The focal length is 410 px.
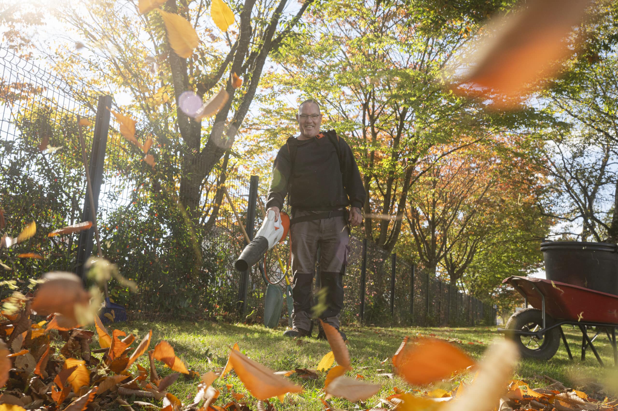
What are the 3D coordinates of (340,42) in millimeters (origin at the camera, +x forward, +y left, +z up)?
(11867, -896, 4684)

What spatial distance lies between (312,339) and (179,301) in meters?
2.15

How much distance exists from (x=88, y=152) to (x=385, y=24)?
10498 mm

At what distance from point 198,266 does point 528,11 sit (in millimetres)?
7376

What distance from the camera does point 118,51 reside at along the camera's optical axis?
10734mm

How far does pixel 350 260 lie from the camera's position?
9.20m

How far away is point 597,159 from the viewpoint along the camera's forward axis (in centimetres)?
1584

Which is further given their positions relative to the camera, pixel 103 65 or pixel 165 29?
pixel 103 65

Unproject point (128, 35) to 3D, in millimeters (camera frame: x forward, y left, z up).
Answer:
(10562, 4603, 4348)

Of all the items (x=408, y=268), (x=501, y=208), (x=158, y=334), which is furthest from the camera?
(x=501, y=208)

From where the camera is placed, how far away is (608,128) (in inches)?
577

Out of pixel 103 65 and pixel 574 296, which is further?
pixel 103 65

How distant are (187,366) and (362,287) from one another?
751cm

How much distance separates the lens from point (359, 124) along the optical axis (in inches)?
438

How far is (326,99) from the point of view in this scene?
41.4ft

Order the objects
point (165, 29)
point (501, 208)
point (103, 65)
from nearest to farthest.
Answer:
1. point (165, 29)
2. point (103, 65)
3. point (501, 208)

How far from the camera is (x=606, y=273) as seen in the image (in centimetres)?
422

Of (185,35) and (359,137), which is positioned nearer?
(185,35)

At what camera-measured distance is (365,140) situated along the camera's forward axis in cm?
1211

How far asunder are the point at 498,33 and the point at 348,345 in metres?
7.88

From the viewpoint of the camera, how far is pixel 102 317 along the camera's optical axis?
399 centimetres

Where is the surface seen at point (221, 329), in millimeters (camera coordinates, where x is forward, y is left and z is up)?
(4383, 926, -1313)

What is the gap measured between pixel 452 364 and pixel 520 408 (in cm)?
27
